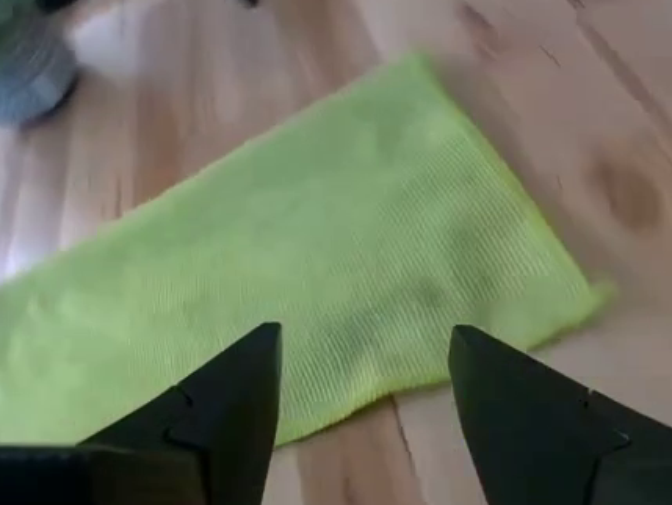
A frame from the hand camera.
Q: The towel at column 296, row 273 is it farther from camera than the spot at pixel column 453, row 449? Write 1 for yes and 0 for no.
A: 1
Q: Not the pixel distance, the real one: how far is the spot at pixel column 227, row 306 from the towel at column 296, row 273?
A: approx 3.6 cm
Q: Find the distance between the spot at pixel column 256, row 309 and the spot at pixel column 245, row 424.
A: It comes to 15.4 cm.
Q: I need to know: is the spot at pixel column 96, row 76 nearer the camera than the spot at pixel column 256, row 309 is? Write 1 for yes and 0 for no.
A: 0
Q: For this image, determine the depth of the spot at pixel column 606, row 60.
A: Around 21.9 cm.
Q: Depth-wise, the spot at pixel column 245, row 424 or the spot at pixel column 227, row 306: which comes first?
A: The spot at pixel column 245, row 424 is closer to the camera.
Q: Does the spot at pixel column 279, row 444 fall at a range of less than 9 cm from the camera? Write 1 for yes and 0 for no.
A: 0
Q: What is the direct line distance between the spot at pixel column 279, row 444 and the spot at pixel column 606, row 60?
A: Looks like 21.0 cm.
